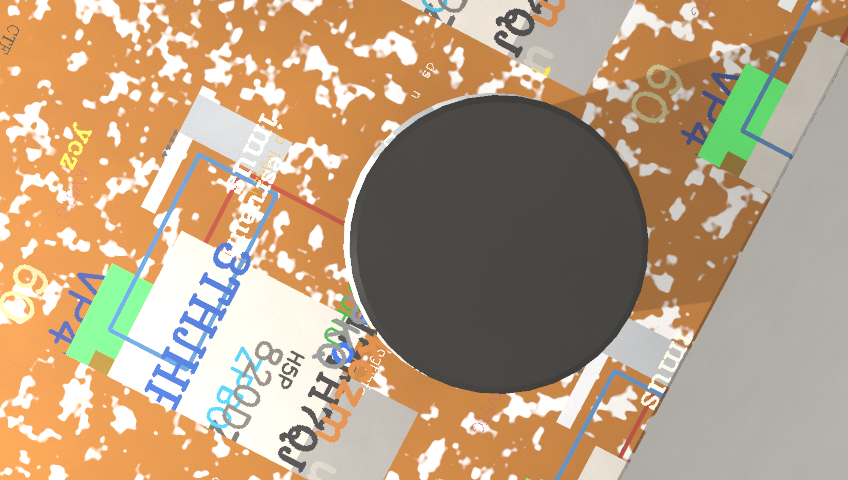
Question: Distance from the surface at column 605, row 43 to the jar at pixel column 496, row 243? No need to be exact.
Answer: 16 centimetres.

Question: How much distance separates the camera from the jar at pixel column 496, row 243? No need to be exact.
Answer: 20 centimetres.

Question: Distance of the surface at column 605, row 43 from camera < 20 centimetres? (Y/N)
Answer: N.

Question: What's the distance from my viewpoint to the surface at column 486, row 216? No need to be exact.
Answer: 20 centimetres.

